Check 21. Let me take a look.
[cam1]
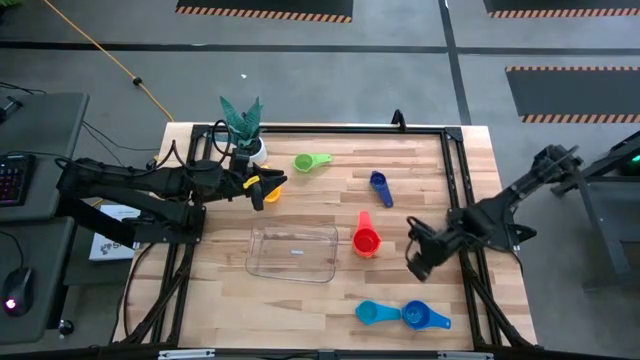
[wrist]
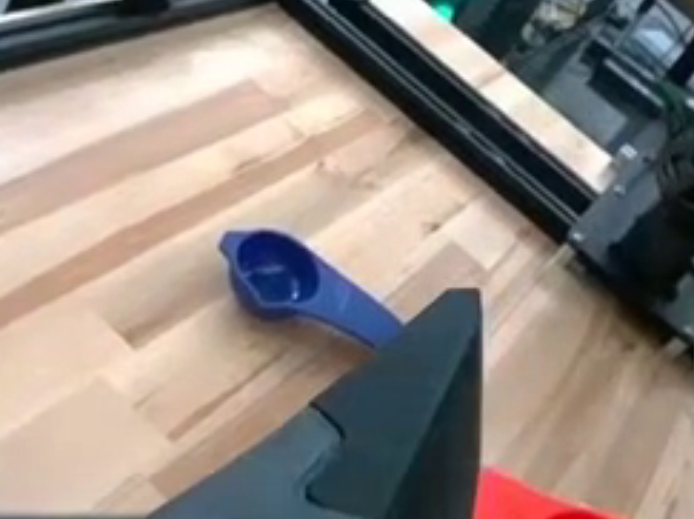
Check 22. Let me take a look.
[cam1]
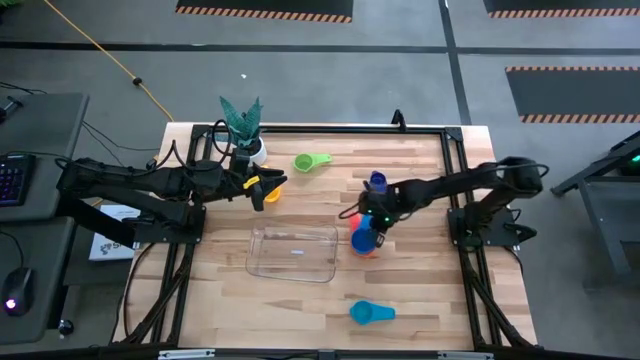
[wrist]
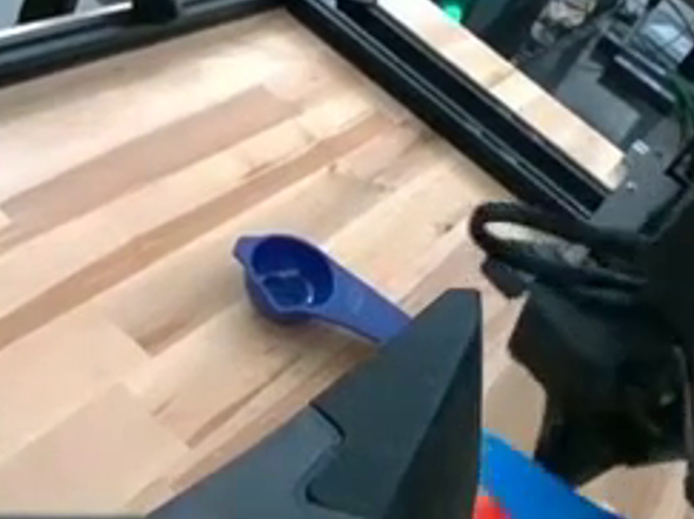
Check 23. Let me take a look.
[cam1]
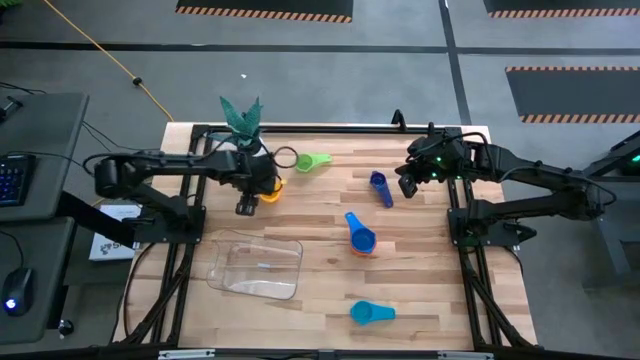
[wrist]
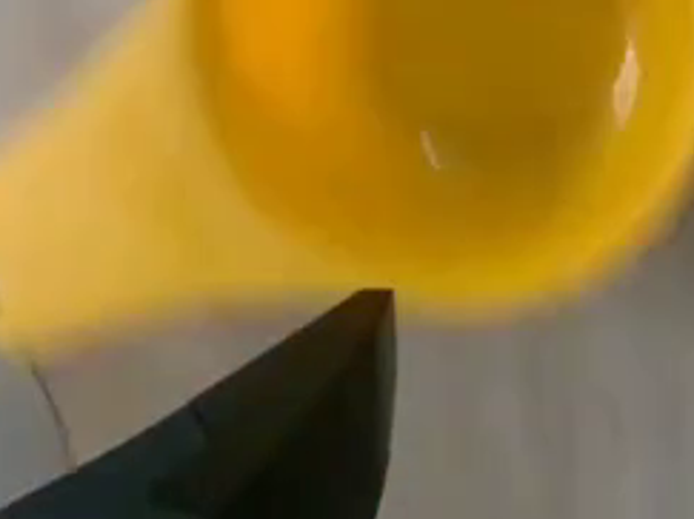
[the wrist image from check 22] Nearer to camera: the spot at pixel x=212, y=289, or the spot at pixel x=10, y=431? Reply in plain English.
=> Comparing the spot at pixel x=212, y=289 and the spot at pixel x=10, y=431, the smaller distance from the camera belongs to the spot at pixel x=10, y=431.
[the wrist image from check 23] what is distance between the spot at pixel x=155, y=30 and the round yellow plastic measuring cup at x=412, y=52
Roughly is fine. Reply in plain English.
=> The actual distance between the spot at pixel x=155, y=30 and the round yellow plastic measuring cup at x=412, y=52 is close to 4 cm.
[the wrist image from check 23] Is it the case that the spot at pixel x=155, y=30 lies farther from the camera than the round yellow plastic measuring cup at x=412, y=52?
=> no
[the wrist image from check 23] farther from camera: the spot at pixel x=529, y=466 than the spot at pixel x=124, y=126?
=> yes
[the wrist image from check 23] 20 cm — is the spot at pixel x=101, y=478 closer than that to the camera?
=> yes
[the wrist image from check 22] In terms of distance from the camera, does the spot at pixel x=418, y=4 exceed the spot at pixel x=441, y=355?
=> yes
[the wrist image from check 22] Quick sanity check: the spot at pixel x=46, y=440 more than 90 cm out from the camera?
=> no
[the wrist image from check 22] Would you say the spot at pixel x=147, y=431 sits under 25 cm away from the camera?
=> no
